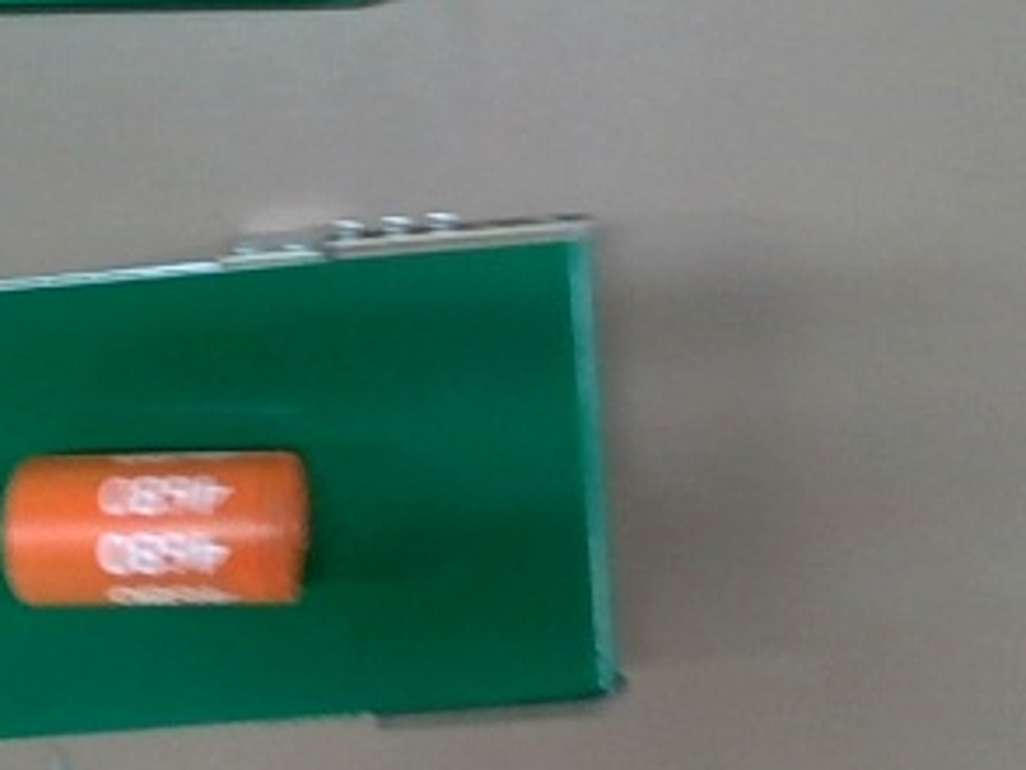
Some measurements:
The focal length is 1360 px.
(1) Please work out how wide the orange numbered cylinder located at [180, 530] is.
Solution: Around 4.3 centimetres.
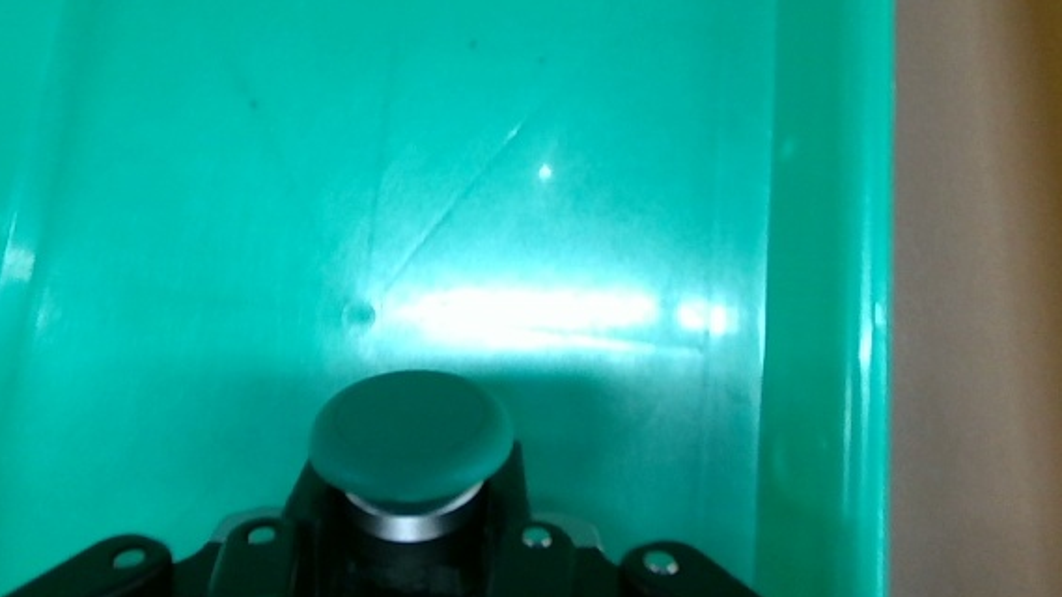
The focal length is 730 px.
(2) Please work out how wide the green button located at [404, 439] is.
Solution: Around 3.8 centimetres.
